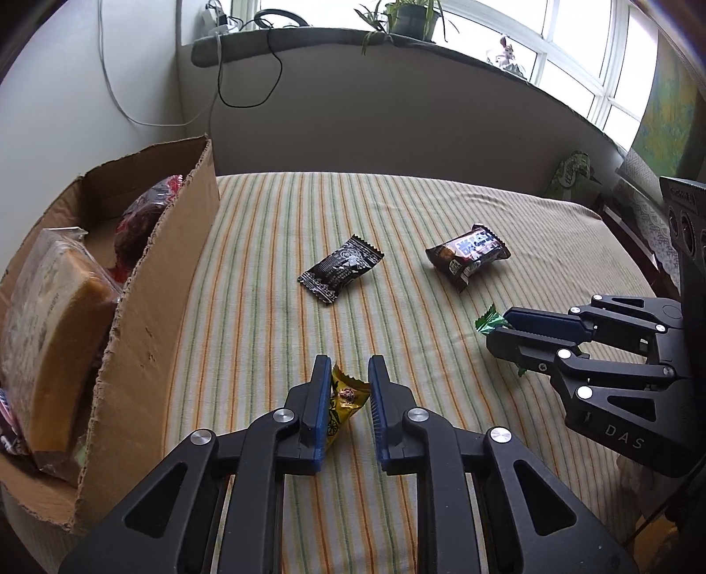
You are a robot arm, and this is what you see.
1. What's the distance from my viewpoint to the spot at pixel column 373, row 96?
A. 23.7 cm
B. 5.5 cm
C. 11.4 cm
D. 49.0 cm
D
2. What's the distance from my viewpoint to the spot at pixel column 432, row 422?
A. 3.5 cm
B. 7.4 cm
B
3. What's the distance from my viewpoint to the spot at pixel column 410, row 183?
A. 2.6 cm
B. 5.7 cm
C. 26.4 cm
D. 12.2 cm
C
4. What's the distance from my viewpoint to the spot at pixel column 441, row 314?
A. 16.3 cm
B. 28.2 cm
A
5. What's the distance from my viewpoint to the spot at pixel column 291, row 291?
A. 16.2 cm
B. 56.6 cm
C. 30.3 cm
A
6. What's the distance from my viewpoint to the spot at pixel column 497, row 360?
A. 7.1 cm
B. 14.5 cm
B
